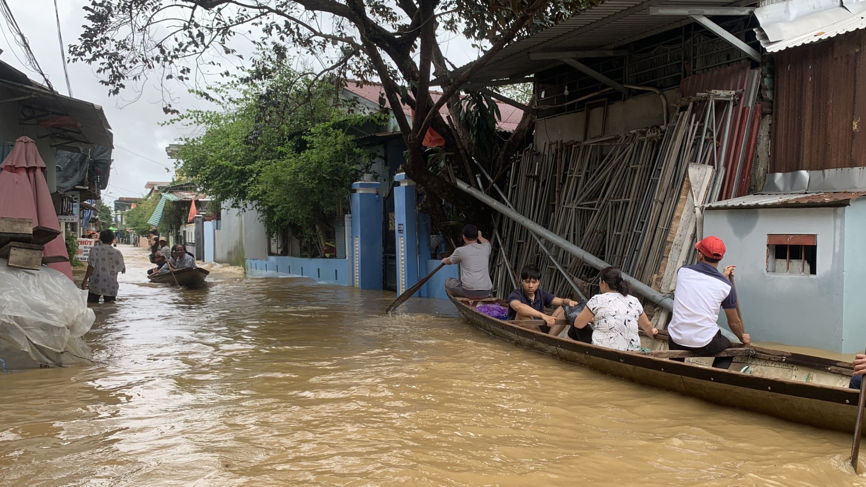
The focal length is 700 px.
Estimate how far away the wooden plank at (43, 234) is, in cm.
680.1
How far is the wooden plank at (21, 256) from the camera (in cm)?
656.2
